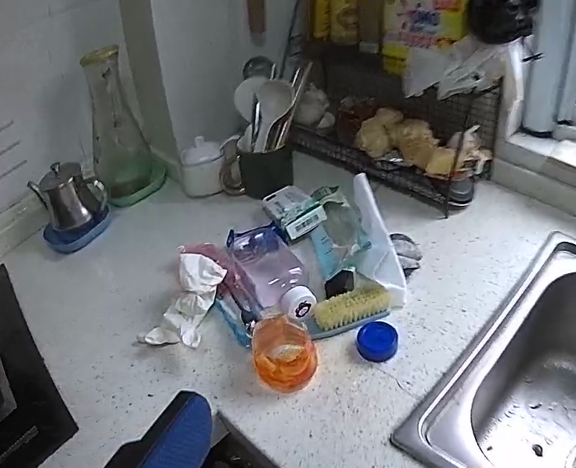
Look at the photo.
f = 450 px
Checking the spot at (x=406, y=74) against the spot at (x=486, y=53), the one with less depth is the spot at (x=486, y=53).
Checking the spot at (x=469, y=110) against the spot at (x=258, y=293), the one with less depth is the spot at (x=258, y=293).
Checking the spot at (x=60, y=92) against the spot at (x=392, y=455), the one with less depth is the spot at (x=392, y=455).
